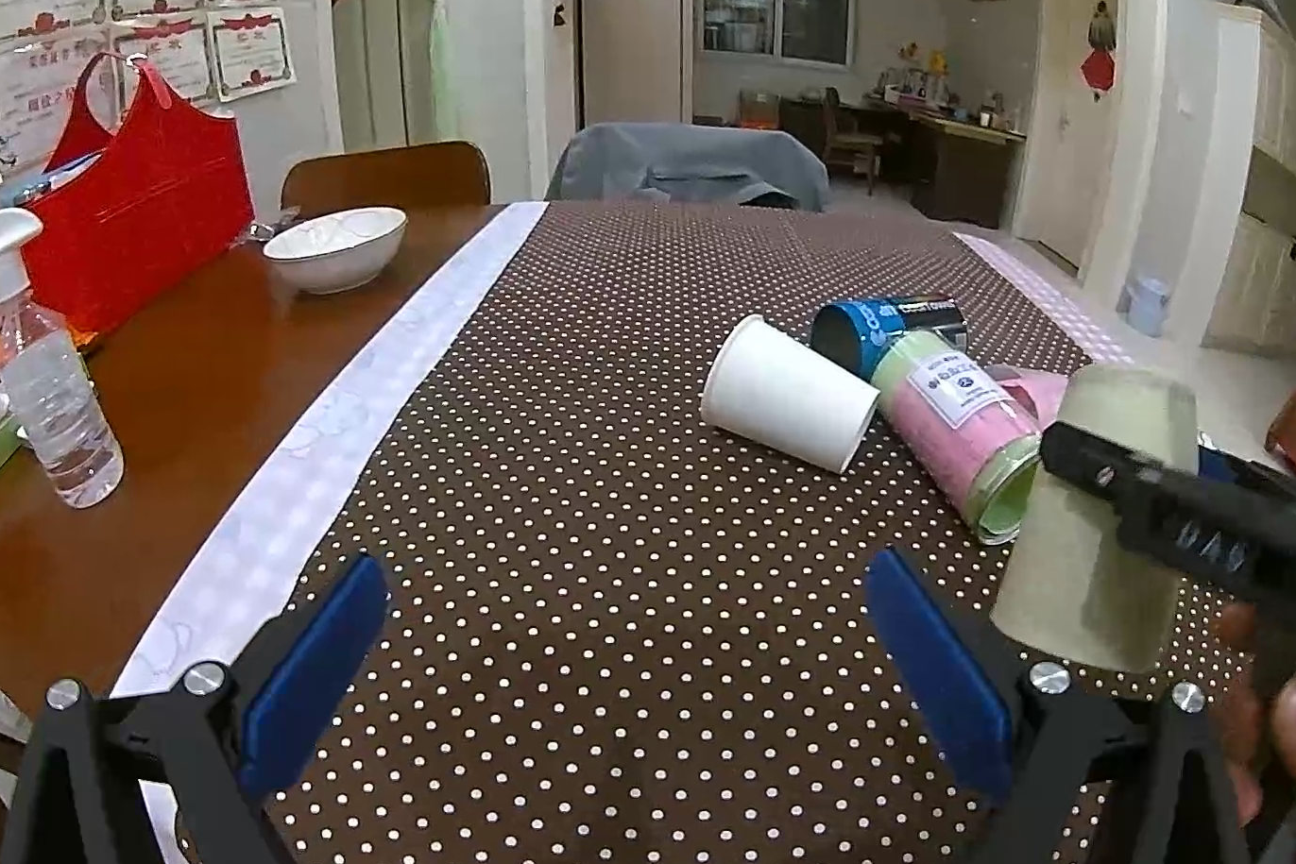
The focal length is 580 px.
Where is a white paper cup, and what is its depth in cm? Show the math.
Pixel: (784, 405)
Opposite edges: (713, 361), (866, 428)
Apparent size = √((866 − 713)² + (428 − 361)²) = 167 px
True size ≈ 9.1 cm
Distance = focal length × true size ÷ apparent size = 580 × 9.1 ÷ 167 = 31.6 cm
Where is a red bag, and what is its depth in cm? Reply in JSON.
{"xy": [138, 228], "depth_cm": 54.4}
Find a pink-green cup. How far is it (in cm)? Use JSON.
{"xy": [963, 433], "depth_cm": 26.6}
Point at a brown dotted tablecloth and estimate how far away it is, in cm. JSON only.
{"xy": [580, 474], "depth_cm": 32.1}
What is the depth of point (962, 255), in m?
0.659
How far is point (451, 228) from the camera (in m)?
0.737
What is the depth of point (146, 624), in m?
0.207
